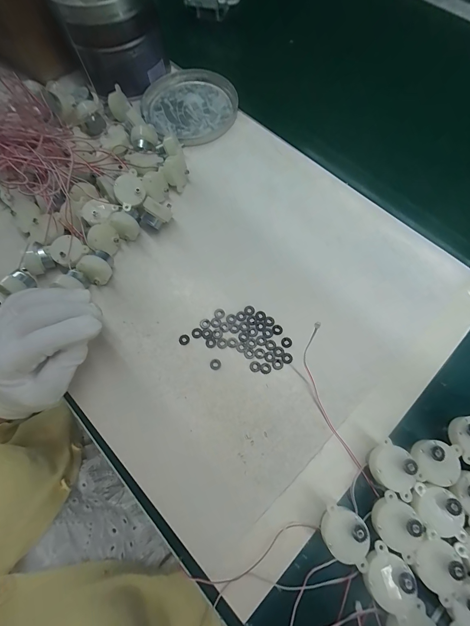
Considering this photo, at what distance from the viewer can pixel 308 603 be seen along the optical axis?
0.691 ft

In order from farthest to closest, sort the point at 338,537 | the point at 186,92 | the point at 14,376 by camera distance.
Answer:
the point at 186,92 > the point at 14,376 > the point at 338,537

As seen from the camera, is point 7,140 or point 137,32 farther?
point 137,32

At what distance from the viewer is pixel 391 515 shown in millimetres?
209

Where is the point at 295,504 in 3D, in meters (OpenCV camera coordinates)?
(0.050, 0.158, 0.233)

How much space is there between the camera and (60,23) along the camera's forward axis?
1.090 feet

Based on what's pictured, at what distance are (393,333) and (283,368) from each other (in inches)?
4.69

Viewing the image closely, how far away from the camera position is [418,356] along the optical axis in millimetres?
275

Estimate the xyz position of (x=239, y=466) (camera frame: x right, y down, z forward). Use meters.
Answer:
(0.004, 0.133, 0.242)

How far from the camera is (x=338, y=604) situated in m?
0.21

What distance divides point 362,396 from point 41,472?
28.9 cm

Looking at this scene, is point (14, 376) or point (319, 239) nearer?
point (14, 376)

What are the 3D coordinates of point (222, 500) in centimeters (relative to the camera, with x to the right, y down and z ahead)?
(-1.0, 15.6, 23.3)

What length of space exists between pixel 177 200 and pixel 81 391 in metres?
0.24

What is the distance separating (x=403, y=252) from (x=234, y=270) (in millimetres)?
187

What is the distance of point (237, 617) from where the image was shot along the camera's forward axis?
0.690 feet

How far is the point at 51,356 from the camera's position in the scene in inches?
9.04

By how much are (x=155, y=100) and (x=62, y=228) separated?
0.796ft

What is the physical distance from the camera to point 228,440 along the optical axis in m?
0.25

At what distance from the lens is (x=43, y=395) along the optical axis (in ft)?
0.77

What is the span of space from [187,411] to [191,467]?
4.6 cm

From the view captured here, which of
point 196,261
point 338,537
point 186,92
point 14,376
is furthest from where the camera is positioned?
point 186,92

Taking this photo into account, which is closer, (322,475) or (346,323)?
(322,475)
